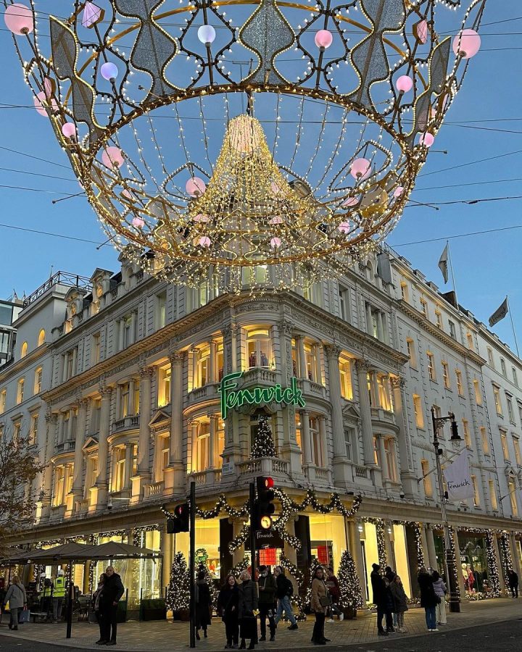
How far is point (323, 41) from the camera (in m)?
8.508
